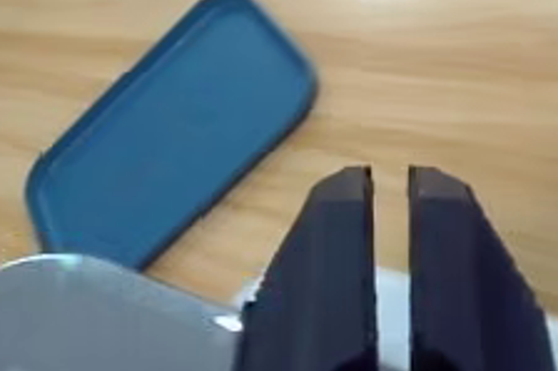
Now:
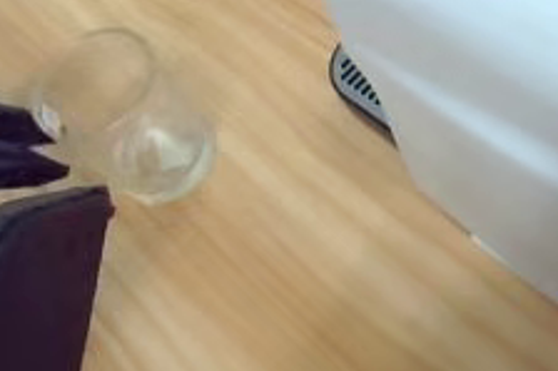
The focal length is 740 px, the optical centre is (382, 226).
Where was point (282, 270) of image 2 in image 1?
out of view
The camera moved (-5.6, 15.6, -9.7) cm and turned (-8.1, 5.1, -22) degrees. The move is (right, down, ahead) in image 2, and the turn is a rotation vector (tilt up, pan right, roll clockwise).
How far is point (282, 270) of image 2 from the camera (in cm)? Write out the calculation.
Same point in image 1: out of view, so can't triangulate
Depth ≈ 42.1 cm
